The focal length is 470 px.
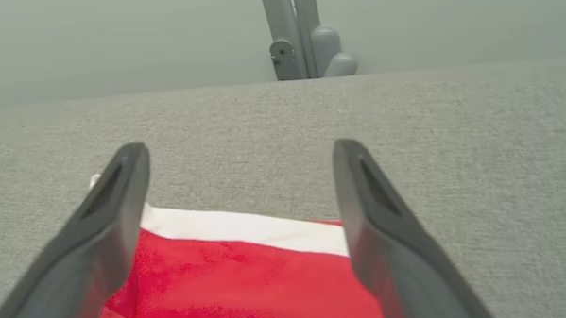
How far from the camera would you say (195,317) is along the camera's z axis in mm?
190

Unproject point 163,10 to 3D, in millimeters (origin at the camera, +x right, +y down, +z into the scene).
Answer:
(-172, -217, 659)

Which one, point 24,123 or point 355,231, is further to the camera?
point 24,123

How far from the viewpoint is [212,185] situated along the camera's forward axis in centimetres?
29.9

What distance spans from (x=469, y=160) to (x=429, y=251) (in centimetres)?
21.6

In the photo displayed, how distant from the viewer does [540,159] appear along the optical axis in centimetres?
27.3

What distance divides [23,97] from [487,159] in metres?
0.840

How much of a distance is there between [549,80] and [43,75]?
0.770 m

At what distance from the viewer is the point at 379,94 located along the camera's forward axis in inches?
13.86

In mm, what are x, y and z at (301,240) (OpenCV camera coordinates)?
(8, 35, 211)

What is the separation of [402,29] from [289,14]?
151 millimetres

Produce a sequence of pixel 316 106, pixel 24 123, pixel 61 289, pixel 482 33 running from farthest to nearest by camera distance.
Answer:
pixel 482 33 → pixel 24 123 → pixel 316 106 → pixel 61 289

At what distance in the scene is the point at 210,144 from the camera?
33.5 cm

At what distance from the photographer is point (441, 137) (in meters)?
0.299

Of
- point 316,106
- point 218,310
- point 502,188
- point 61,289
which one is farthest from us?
point 316,106

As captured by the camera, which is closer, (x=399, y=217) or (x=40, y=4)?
(x=399, y=217)

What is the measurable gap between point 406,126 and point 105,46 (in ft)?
1.876

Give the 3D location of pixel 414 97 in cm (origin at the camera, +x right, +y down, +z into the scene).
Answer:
(9.1, -4.3, 33.9)

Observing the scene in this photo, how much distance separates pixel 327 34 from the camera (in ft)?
2.161

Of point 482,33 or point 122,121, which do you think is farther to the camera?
point 482,33

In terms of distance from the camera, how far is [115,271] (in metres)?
0.084

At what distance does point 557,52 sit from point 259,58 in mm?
386

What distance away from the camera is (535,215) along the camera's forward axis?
0.247 metres
